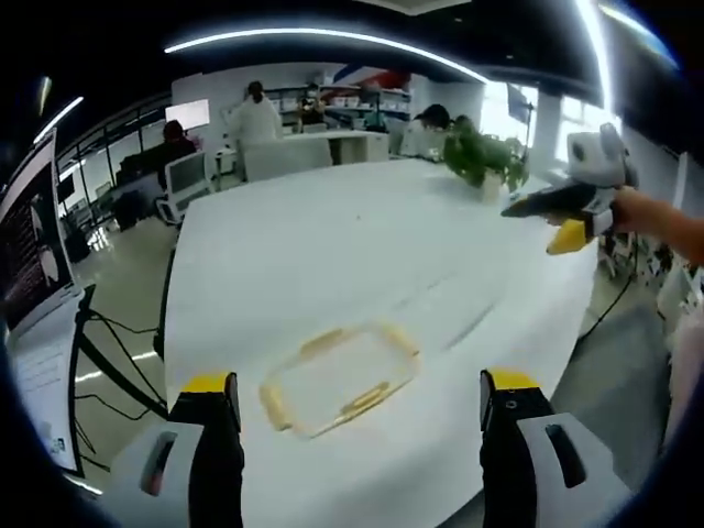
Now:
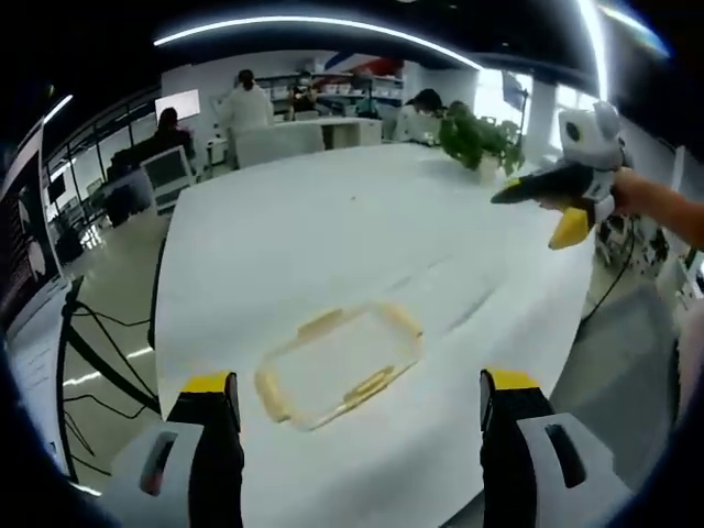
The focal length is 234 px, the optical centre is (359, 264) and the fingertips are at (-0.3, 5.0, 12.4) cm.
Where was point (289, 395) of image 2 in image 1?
[292, 407]
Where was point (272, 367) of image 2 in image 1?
[276, 382]
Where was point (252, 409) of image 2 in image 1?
[254, 415]
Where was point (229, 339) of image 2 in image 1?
[237, 352]
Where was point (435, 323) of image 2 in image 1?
[433, 342]
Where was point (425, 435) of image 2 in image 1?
[424, 450]
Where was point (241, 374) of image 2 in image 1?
[244, 381]
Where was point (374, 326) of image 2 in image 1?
[372, 345]
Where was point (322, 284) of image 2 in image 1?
[325, 303]
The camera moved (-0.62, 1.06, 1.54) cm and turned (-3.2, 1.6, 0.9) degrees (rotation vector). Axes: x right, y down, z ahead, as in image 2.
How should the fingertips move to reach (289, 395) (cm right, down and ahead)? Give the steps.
In image 1: (292, 407)
Lens distortion: too large to triangulate
Estimated depth ≈ 22.3 cm
Right of the camera ≈ -7.8 cm
Down from the camera ≈ 14.6 cm
From the fingertips = (right, down, depth) - fingertips = (-7.8, 14.6, 22.3) - (-0.3, 5.0, 12.4) = (-7.5, 9.6, 9.9) cm
Between the fingers? no
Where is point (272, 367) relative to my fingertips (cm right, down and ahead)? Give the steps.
In image 1: (276, 382)
Lens distortion: too large to triangulate
Estimated depth ≈ 24.7 cm
Right of the camera ≈ -10.5 cm
Down from the camera ≈ 12.4 cm
From the fingertips = (right, down, depth) - fingertips = (-10.5, 12.4, 24.7) - (-0.3, 5.0, 12.4) = (-10.2, 7.4, 12.3) cm
Between the fingers? no
